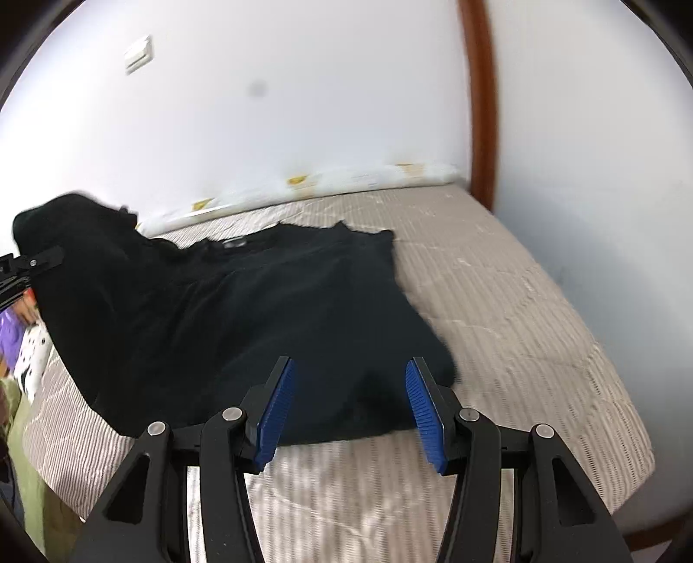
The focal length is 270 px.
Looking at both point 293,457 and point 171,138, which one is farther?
point 171,138

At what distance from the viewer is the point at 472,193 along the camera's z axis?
599 millimetres

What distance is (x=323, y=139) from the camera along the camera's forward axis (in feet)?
1.718

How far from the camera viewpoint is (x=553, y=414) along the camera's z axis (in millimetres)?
175

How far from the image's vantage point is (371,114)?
1.614 feet

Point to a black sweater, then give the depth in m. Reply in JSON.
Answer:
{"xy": [243, 312], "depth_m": 0.270}

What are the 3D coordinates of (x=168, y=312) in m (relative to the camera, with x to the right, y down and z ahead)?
(-0.220, 0.019, 0.264)

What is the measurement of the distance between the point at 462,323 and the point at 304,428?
0.618 feet

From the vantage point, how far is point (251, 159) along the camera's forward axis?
0.531 meters

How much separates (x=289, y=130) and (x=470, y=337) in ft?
1.789

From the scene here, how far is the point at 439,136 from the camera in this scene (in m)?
0.531

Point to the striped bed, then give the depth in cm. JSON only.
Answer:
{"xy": [511, 312], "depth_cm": 26.8}

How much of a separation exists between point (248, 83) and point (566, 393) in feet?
2.422

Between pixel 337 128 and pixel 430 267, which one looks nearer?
pixel 430 267

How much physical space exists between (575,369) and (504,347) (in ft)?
0.286

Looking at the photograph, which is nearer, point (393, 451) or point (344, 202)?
point (393, 451)

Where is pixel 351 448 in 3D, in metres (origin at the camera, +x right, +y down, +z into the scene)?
(-0.001, 0.115, 0.179)

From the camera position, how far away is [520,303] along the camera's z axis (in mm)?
276

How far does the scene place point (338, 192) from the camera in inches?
21.48
